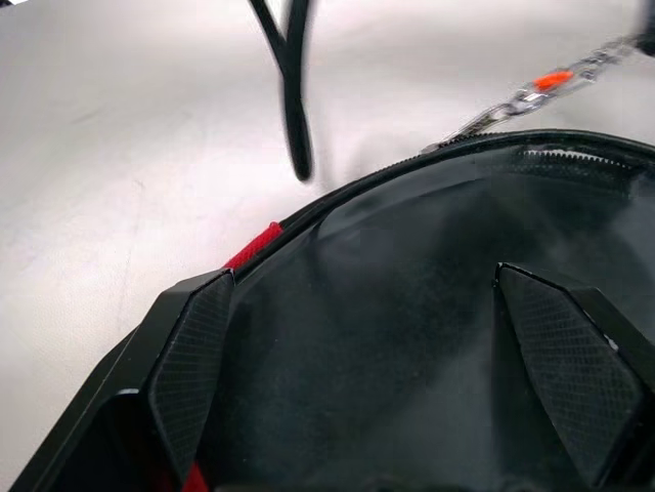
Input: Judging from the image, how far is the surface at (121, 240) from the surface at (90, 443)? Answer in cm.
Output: 9.5 centimeters
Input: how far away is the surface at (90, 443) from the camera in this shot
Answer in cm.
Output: 5.4 centimeters
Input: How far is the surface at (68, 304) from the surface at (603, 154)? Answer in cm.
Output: 16.9 centimeters
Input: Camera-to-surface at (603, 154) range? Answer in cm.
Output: 12.1 centimeters
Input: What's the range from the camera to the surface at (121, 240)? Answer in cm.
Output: 13.7 centimeters
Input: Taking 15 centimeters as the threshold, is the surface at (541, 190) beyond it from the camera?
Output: No
